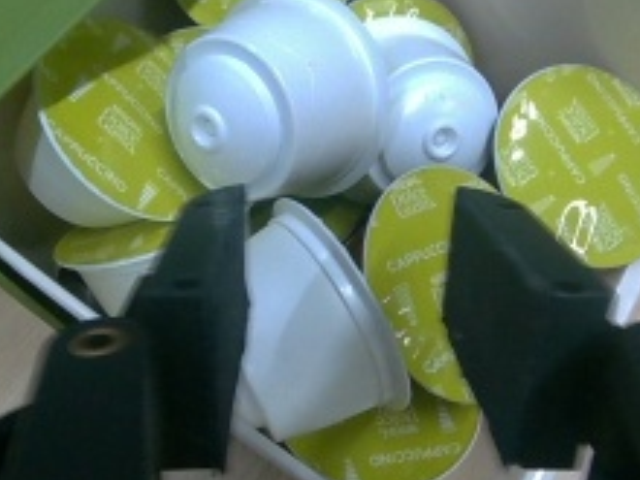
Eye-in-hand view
Operator: If I'm looking through this camera, how far away is the surface at [173, 353]? Report lengths in mm.
Robot: Roughly 75 millimetres.
Operator: distance camera the surface at [68, 356]
Report lengths in mm.
Robot: I'd say 67 millimetres.
Operator: Not the pixel distance, the real one: how far is the surface at [109, 13] from the surface at [225, 27]? Report lengths in mm.
Robot: Approximately 45 millimetres.
Operator: Give me the range from the camera to the surface at [533, 338]. Report lengths in mm.
Robot: 76 millimetres, roughly.
Operator: Is the surface at [225, 27] further away from the camera than the surface at [109, 13]? Answer yes or no.
Robot: No.
Operator: Guess how far the surface at [394, 74] is from the lens. Report lengths in mm.
Robot: The depth is 151 millimetres.
Operator: From where this photo was taken, how far away is the surface at [490, 295]? Report lengths in mm.
Robot: Looks like 89 millimetres.
Operator: If I drew a straight line from the surface at [173, 353] to the surface at [394, 74], how long would it be? Report lengths in mm.
Robot: Just about 99 millimetres.
